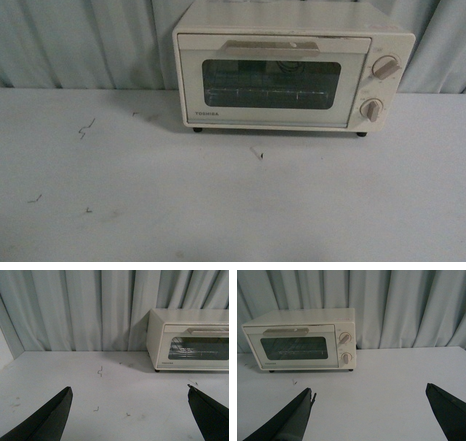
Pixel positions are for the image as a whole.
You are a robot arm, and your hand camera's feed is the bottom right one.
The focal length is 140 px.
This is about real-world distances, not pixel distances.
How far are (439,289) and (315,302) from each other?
453 millimetres

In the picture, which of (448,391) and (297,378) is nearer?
(448,391)

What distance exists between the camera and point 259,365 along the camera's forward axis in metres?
0.49

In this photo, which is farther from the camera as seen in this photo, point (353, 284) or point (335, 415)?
point (353, 284)

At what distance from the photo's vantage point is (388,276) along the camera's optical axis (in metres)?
0.49

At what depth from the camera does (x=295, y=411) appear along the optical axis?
0.252 ft

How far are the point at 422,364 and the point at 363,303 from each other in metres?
0.35

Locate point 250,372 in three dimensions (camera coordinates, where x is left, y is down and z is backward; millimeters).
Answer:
(386, 58, -536)

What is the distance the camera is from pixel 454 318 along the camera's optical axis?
23.14 inches

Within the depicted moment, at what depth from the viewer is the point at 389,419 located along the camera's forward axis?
0.36m

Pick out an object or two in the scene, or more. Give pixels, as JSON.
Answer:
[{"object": "oven", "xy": [301, 341]}]

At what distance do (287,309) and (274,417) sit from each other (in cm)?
56.3

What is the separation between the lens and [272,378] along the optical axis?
0.51 m

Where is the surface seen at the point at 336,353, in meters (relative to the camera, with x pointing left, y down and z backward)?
(0.048, -0.012, -0.459)

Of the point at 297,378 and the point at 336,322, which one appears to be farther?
the point at 297,378

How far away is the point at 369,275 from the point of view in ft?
1.55

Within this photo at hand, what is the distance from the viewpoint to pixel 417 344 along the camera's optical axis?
0.63 metres

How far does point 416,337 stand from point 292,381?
531 mm
